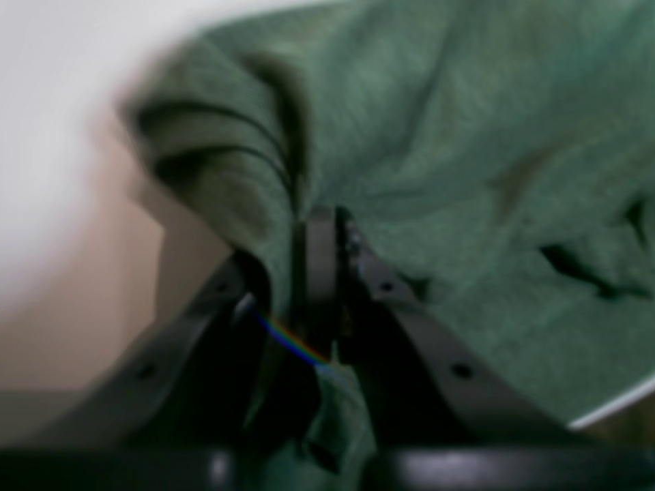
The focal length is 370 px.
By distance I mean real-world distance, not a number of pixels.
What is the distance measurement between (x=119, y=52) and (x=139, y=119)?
0.025 metres

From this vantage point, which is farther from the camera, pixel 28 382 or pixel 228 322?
pixel 28 382

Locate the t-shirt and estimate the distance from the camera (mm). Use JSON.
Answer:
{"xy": [479, 136], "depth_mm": 151}

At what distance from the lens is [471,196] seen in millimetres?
157

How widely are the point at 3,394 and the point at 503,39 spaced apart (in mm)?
225

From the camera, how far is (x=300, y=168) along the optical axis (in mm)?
118

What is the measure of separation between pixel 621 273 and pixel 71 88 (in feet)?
0.782

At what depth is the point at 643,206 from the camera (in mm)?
186

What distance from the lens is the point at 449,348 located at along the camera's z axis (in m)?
0.068

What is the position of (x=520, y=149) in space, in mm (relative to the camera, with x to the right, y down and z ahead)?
(83, -41, 164)

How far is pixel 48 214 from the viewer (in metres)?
0.117

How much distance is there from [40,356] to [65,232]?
0.042 meters

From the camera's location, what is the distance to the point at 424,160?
0.471 feet

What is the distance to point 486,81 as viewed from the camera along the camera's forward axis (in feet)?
0.500

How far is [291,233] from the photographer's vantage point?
10.7 centimetres

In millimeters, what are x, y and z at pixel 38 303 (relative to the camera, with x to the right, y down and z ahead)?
(-95, 19, 116)

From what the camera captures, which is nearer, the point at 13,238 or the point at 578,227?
the point at 13,238

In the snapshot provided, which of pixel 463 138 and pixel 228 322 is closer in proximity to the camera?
pixel 228 322
